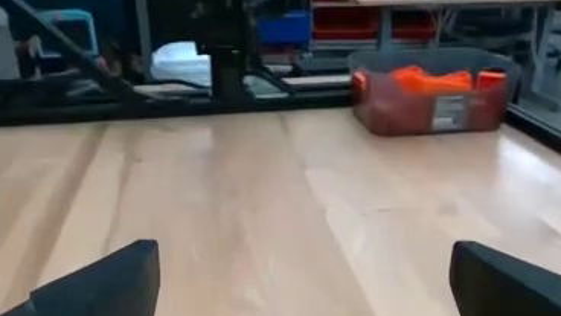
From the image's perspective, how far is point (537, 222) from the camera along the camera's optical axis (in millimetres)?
443

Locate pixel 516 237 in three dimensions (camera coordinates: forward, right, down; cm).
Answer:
(41.9, 19.8, 6.7)

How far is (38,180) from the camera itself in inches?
20.42

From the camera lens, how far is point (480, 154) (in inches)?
22.89

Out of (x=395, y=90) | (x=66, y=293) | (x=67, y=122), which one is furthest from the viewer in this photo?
(x=67, y=122)

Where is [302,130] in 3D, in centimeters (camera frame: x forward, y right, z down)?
(66.1, 2.9, -3.6)

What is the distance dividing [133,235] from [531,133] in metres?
0.51

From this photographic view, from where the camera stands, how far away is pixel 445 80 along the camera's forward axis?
64.0cm

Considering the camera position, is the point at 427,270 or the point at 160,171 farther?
the point at 160,171

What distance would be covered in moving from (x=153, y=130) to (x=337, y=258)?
0.37 m

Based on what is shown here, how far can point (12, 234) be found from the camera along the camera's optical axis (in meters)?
0.42

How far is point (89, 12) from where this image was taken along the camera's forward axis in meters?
2.52

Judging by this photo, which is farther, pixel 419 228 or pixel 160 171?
pixel 160 171

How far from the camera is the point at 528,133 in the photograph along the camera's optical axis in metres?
0.64

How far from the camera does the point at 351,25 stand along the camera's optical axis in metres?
4.33

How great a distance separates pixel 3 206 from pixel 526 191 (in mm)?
514

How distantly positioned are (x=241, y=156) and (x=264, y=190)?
0.300 ft

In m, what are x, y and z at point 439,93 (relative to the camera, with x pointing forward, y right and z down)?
(0.619, 0.196, -0.078)

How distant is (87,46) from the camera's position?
254.1 centimetres

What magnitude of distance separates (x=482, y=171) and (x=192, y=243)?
32.6cm

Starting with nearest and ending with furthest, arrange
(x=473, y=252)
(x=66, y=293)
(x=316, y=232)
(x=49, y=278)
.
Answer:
(x=66, y=293)
(x=473, y=252)
(x=49, y=278)
(x=316, y=232)

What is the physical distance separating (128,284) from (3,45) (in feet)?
14.21

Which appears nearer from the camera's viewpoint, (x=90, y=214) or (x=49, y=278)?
(x=49, y=278)
